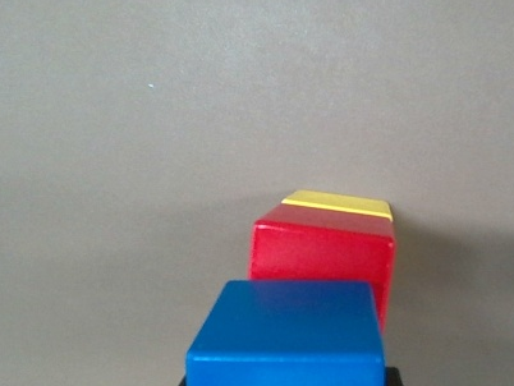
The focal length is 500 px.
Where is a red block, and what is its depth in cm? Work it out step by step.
Pixel: (303, 243)
Edge pixels: (251, 254), (390, 273)
Size in the image = √((390 - 251)² + (273 - 254)²) = 140 px
Real size ≈ 4.8 cm
Depth = focal length · real size / size in the image = 500 · 4.8 / 140 = 17.1 cm
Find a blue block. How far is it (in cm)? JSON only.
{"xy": [285, 359], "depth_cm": 12.2}
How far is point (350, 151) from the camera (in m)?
0.258
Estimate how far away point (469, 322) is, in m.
0.267
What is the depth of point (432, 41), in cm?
24.7
